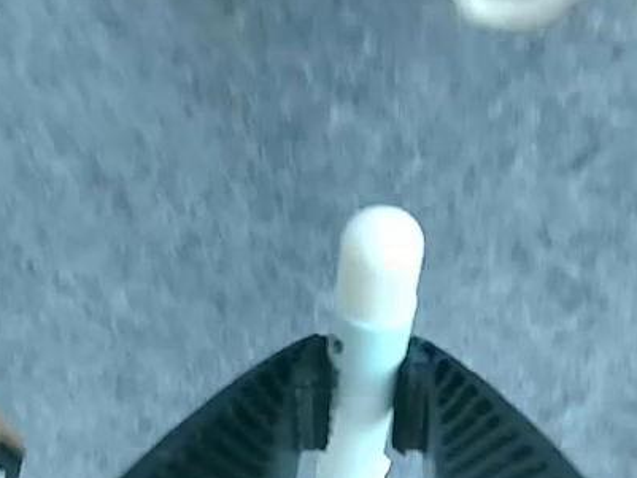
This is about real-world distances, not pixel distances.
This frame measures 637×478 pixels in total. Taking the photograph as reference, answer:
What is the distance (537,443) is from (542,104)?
0.151 meters

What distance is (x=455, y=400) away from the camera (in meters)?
0.110

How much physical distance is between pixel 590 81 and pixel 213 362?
15.3 cm

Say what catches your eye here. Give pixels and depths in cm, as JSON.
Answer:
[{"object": "white pen-like stick", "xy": [377, 275], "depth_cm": 11.0}]

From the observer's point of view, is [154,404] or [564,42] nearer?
[564,42]

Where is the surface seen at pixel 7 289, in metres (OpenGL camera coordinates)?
(-0.101, -0.016, -0.249)

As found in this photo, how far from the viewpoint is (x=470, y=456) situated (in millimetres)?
97

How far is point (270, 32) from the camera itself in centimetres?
23.1

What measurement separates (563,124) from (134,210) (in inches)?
5.59

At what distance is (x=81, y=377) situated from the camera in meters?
0.249

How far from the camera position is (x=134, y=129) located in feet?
0.786

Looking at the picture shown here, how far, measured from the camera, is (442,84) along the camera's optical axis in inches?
8.91

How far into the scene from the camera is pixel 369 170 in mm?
232

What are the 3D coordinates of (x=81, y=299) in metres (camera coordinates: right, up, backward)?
(-0.077, -0.020, -0.247)

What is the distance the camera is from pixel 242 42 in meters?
0.233

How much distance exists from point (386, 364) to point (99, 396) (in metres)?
0.155

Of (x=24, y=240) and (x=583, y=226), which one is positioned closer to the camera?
(x=583, y=226)

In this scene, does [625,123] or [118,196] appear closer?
[625,123]
